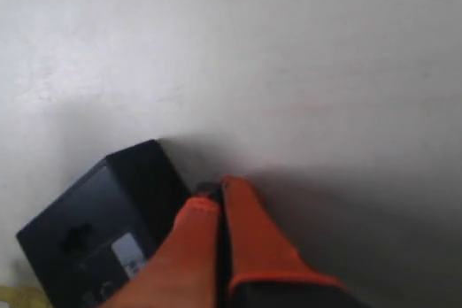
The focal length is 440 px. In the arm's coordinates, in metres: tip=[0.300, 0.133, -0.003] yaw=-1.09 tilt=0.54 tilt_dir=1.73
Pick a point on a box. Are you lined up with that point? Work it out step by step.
Box: at (101, 224)
Going straight down, the gripper lands at: (248, 199)
Gap right in the image ≈ -0.029 m
Gap up in the image ≈ -0.002 m
Image right, in the arm's axes = (cos(yaw), sin(yaw)) = (cos(-1.09), sin(-1.09)) = (0.462, -0.887)
Image up, in the arm's axes = (-sin(yaw), cos(yaw)) = (0.887, 0.462)
Move = gap right × image right + gap up × image up = -0.029 × (0.462, -0.887) + (-0.002) × (0.887, 0.462) = (-0.015, 0.025) m
New position = tip + move = (0.300, 0.133) + (-0.015, 0.025) = (0.285, 0.158) m
Distance to move = √((-0.015)² + 0.025²) = 0.029 m
Lined up (within 0.02 m)? 0.029 ≥ 0.02, so no
